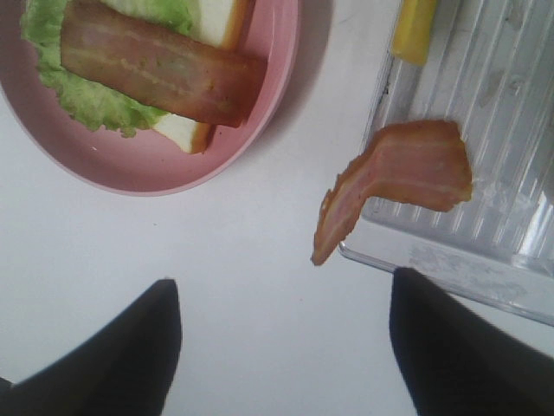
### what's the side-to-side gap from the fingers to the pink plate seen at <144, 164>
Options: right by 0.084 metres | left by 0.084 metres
left by 0.084 metres

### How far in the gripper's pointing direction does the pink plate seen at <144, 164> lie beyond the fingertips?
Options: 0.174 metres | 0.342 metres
0.174 metres

